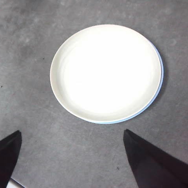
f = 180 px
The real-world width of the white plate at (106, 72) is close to 9 in.
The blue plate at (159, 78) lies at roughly 12 in from the camera.
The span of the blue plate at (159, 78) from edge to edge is 9 in.
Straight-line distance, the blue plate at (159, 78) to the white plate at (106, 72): 4 in.
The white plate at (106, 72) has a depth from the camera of 14 in.
